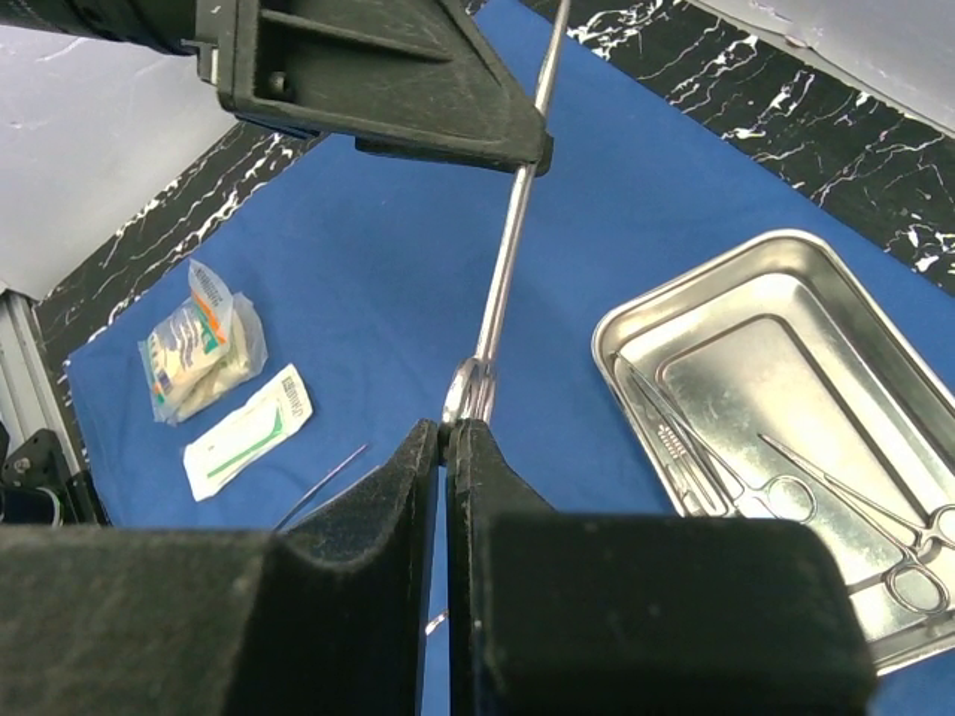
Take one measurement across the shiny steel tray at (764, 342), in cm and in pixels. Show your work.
True size ≈ 24.2 cm
Edges: (709, 262), (926, 656)
Apparent size = √((926 − 709)² + (656 − 262)²) = 450 px
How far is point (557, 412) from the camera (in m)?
0.420
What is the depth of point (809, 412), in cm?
37.0
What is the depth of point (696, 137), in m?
0.464
